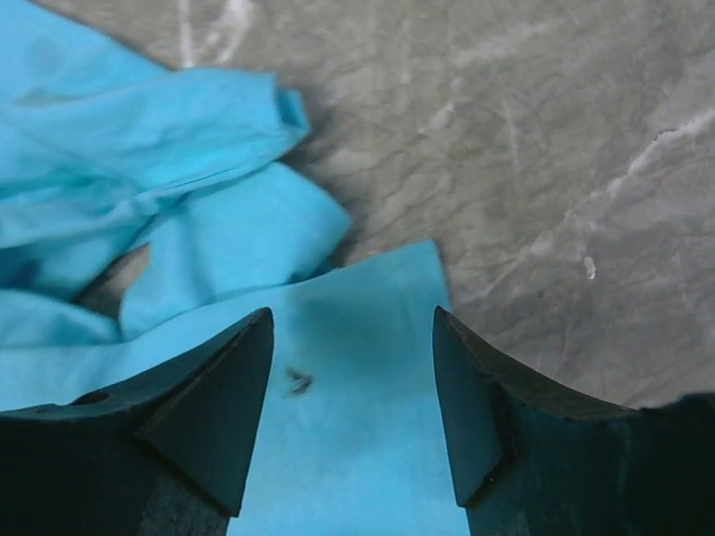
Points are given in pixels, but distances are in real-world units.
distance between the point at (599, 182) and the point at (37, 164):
9.1 in.
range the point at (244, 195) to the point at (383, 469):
5.1 in.
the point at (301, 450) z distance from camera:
7.4 in.
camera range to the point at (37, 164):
7.3 in.
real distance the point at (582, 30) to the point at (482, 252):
3.7 in.
